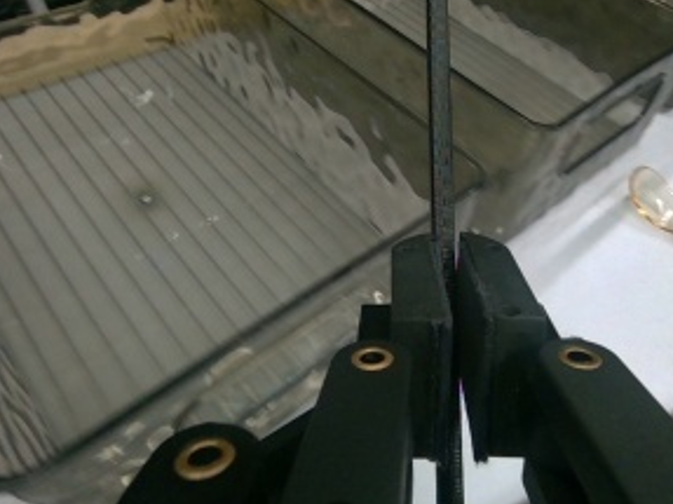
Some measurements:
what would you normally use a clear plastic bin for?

storing and organizing things

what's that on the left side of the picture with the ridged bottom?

it's a see-through, smoky grey plastic bin.

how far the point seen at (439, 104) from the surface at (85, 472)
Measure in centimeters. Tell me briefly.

roughly 11.3 cm

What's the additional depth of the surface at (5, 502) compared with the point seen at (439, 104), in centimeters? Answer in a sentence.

I'd say 6.9 cm.

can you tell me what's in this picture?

a black gripper is holding a thin dark stick upright in front of clear greyish plastic containers on a white surface.

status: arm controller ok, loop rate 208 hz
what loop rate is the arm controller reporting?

it's reporting a loop rate of 208 hz.

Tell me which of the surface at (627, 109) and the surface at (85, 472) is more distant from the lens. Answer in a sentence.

I'd go with the surface at (627, 109).

